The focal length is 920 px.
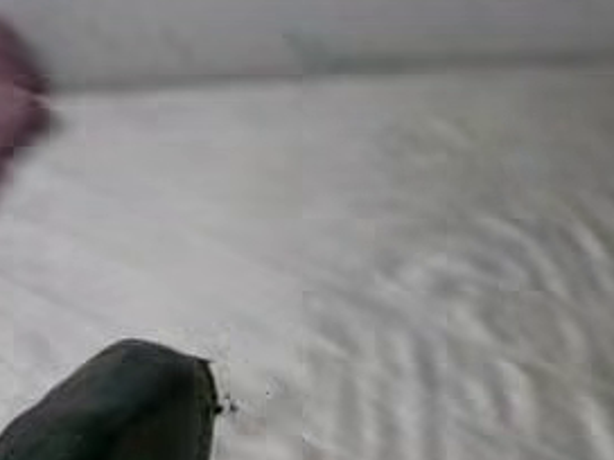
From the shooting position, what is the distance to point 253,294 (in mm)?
963

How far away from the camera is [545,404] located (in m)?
0.746

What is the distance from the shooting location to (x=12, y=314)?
0.986 metres

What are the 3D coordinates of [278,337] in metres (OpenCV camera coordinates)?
(-0.026, 0.103, 0.886)

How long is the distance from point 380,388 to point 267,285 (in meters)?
0.222

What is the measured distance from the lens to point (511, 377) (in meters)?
0.786

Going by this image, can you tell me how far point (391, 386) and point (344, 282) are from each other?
0.187 metres

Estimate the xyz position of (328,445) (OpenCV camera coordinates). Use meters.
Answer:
(0.017, 0.174, 0.740)

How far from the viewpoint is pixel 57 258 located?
1.081 metres

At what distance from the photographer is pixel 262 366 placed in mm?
848

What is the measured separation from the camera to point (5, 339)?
0.944 metres

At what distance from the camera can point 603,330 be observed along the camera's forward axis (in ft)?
2.727

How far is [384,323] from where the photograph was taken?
88.3 centimetres

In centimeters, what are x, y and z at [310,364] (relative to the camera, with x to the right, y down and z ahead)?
(0.3, 12.3, 84.2)
